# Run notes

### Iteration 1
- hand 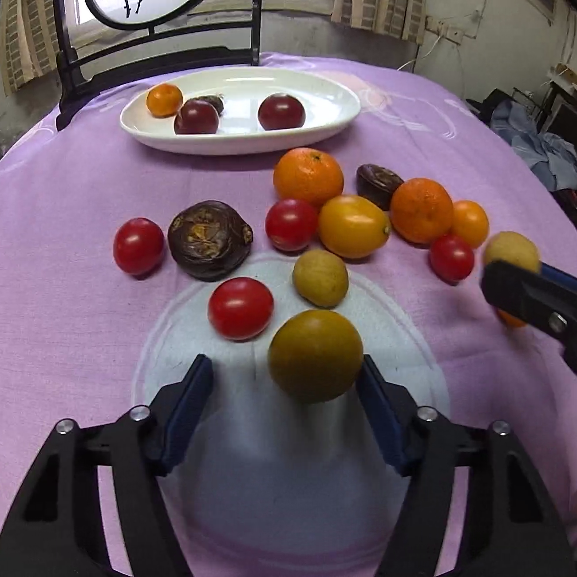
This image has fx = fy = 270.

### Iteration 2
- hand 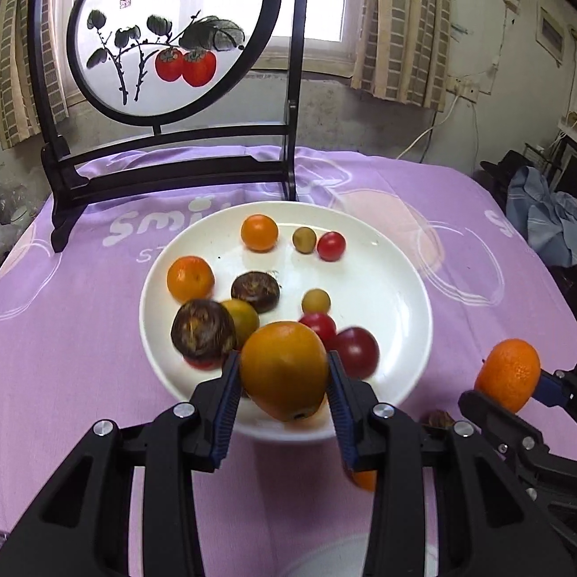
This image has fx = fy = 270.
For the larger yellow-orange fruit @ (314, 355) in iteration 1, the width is 1.5 inches.
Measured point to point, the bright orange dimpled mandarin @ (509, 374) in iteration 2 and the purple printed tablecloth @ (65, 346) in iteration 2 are 13.4 inches apart.
